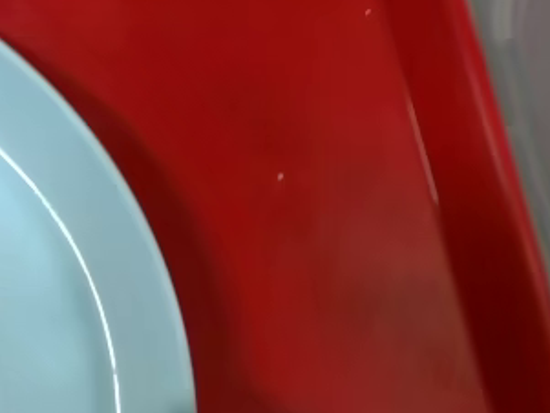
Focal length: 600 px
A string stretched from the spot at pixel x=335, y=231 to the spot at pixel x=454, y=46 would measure two inches.
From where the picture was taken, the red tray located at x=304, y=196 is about six inches away.
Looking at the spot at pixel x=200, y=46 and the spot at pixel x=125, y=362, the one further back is the spot at pixel x=200, y=46.
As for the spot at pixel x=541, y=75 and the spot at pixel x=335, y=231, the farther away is the spot at pixel x=541, y=75.
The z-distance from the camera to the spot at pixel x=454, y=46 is six inches.
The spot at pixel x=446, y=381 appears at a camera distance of six inches.
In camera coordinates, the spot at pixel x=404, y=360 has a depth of six inches.
